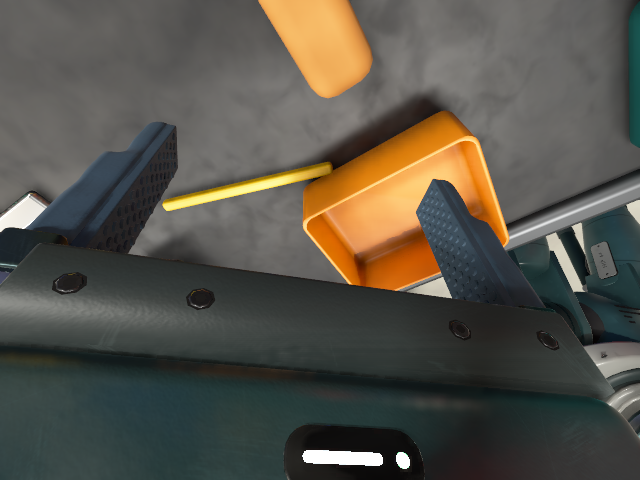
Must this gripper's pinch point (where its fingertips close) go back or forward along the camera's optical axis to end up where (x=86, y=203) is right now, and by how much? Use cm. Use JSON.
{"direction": "back", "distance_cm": 6.2}

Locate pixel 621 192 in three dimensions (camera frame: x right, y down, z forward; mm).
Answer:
(256, -40, 285)

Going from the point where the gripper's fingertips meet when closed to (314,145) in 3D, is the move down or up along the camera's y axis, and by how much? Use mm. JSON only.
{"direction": "up", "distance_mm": 43}

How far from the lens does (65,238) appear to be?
7.5 cm

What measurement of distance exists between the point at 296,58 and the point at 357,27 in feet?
0.123

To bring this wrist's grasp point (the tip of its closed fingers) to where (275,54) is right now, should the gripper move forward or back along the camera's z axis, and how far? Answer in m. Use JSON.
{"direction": "forward", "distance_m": 0.069}

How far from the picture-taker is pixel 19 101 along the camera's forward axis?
9.15 inches

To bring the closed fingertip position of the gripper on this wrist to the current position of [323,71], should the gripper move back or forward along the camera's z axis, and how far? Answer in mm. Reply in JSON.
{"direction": "forward", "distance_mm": 44}

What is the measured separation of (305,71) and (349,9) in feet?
0.127

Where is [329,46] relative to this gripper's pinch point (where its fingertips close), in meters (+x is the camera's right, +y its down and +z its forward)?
(0.010, -0.077, 0.036)

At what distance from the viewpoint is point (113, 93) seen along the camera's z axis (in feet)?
0.757

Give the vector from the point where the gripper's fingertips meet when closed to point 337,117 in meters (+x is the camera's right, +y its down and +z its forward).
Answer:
(0.018, -0.060, 0.096)

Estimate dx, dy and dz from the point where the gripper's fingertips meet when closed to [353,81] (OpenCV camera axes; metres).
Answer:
(0.025, -0.065, 0.051)

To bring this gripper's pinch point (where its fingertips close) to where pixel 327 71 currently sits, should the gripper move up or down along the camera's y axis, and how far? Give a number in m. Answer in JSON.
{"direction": "up", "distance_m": 0.067}

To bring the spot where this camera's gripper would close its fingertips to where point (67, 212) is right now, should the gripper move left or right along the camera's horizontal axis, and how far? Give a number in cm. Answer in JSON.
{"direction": "left", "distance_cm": 5.8}

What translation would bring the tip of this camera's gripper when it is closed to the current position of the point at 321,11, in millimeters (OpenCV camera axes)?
(6, -89, 25)

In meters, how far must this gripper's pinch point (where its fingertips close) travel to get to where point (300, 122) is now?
0.114

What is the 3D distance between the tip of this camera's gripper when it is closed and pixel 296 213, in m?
0.152

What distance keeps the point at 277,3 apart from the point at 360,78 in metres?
0.060

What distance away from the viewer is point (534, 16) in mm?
209
